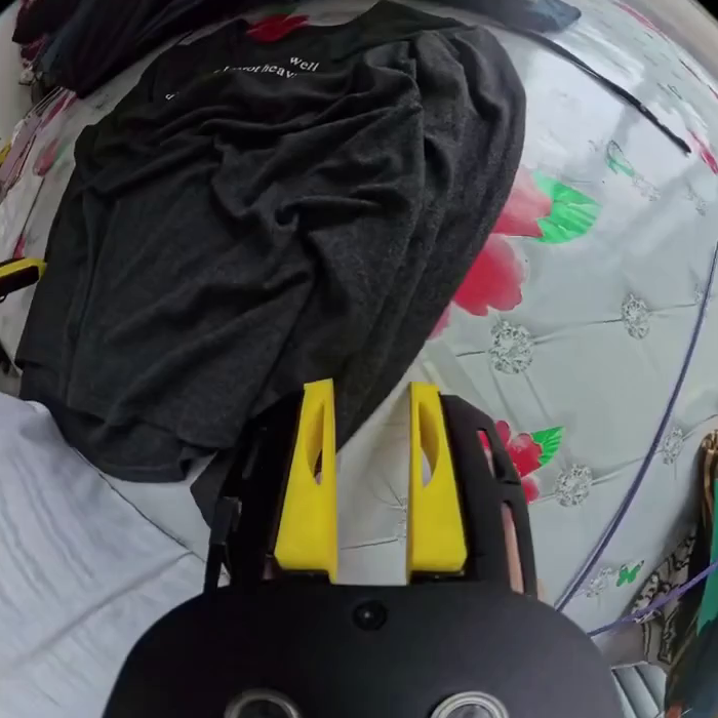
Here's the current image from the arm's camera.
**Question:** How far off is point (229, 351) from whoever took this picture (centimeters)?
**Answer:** 17.3 cm from the camera.

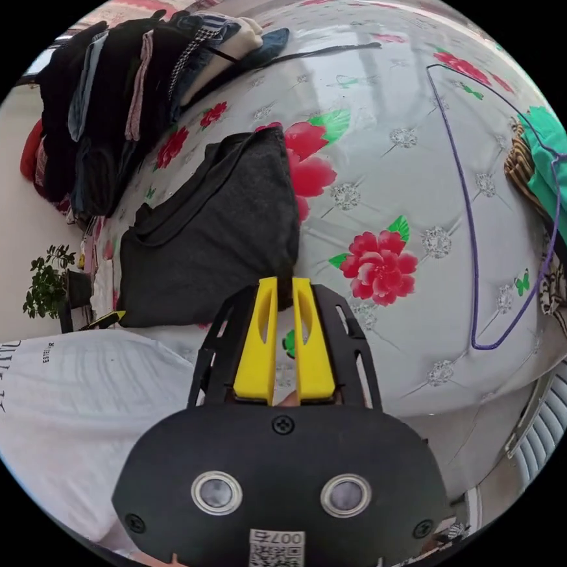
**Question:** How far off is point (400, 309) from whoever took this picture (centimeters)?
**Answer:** 15.5 cm from the camera.

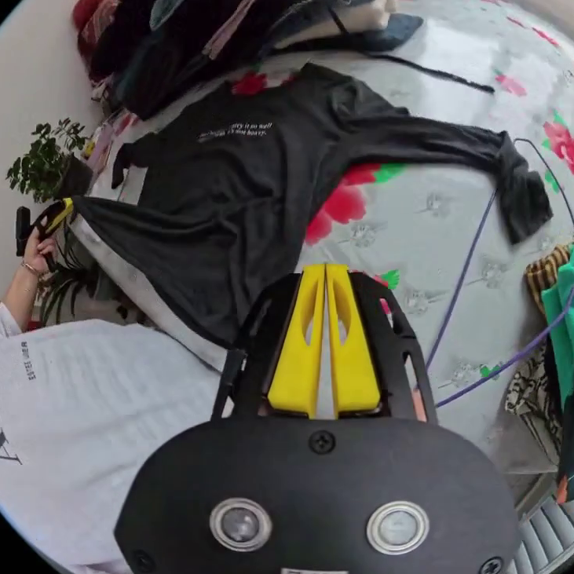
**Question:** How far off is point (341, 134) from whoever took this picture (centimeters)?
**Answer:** 26.8 cm from the camera.

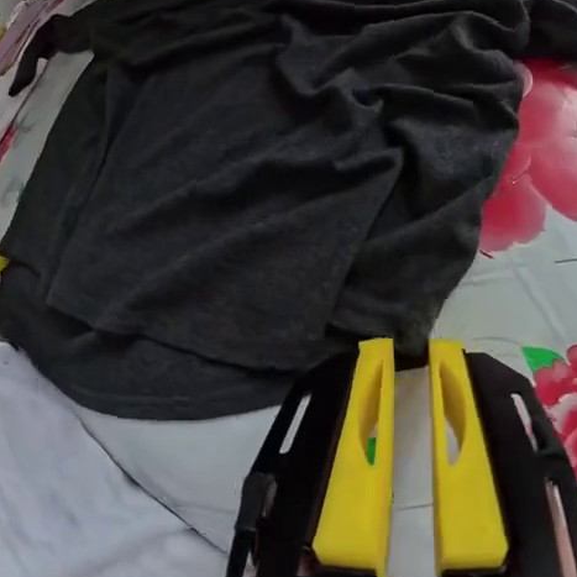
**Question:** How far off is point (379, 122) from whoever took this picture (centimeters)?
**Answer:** 18.3 cm from the camera.

